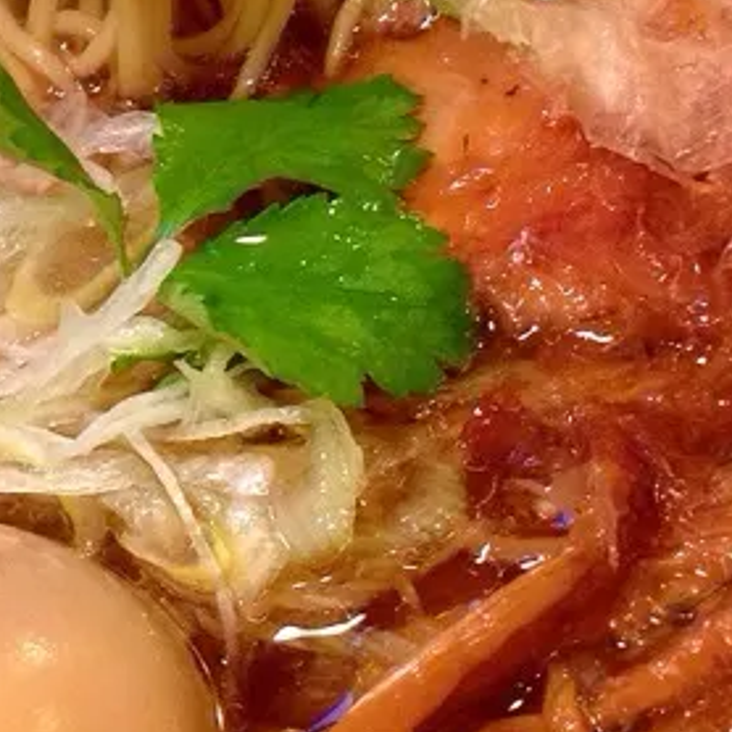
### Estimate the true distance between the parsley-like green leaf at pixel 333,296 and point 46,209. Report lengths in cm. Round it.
4cm

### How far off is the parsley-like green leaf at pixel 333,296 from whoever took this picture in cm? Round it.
30cm

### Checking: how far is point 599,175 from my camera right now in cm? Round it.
30cm

